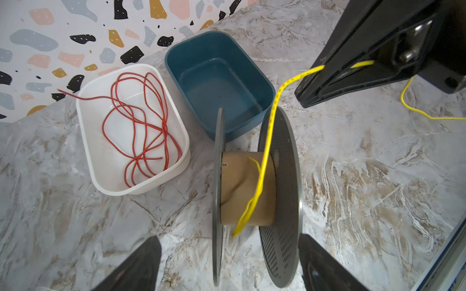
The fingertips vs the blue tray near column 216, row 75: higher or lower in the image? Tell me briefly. The fingertips are lower in the image.
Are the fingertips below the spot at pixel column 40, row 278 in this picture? No.
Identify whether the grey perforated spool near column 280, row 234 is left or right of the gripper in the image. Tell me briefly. From what I can see, right.
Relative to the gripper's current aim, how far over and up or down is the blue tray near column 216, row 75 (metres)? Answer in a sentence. Move 0.029 m to the left and 0.067 m up to align with the blue tray.
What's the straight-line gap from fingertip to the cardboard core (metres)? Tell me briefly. 0.094 m, roughly.
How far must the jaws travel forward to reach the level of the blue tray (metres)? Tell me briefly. About 0.391 m, forward only.
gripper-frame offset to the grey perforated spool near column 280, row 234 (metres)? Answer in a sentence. The hand-frame displacement from the fingertips to the grey perforated spool near column 280, row 234 is 0.051 m to the right, 0.052 m down and 0.049 m forward.
